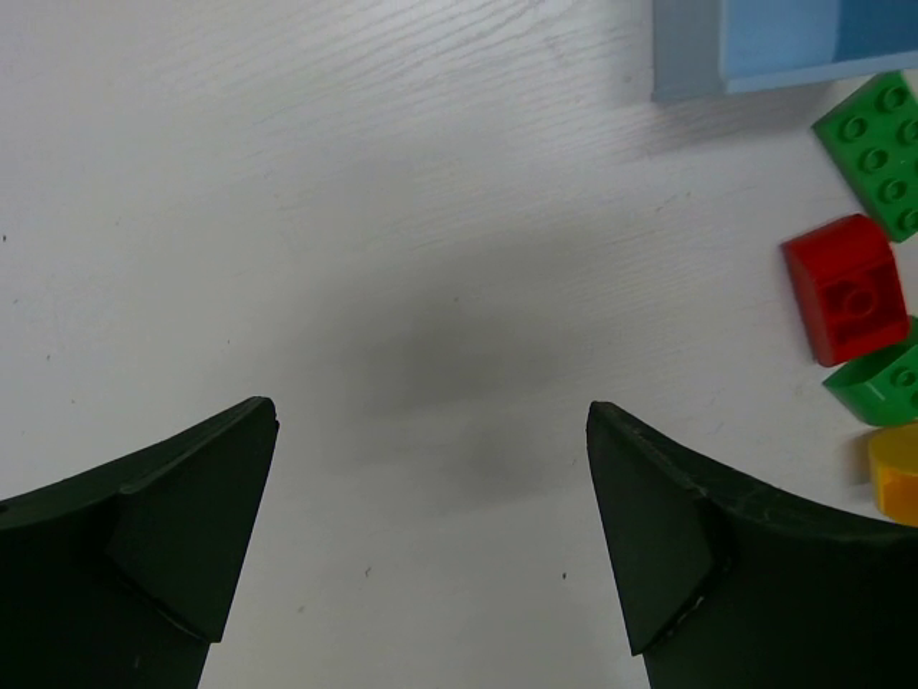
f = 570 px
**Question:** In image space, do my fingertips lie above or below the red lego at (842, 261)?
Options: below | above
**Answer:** below

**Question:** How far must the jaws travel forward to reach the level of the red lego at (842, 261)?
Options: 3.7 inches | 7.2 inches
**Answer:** 3.7 inches

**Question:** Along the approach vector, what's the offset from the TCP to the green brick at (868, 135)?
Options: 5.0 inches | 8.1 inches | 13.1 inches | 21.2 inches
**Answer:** 5.0 inches

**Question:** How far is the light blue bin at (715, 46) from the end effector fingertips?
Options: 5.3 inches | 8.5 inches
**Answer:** 5.3 inches

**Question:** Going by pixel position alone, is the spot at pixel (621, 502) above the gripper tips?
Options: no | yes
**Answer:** no

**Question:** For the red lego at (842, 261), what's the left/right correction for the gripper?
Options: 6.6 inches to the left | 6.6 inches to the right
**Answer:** 6.6 inches to the right

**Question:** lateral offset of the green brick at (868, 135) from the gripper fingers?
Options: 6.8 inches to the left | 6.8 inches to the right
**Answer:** 6.8 inches to the right

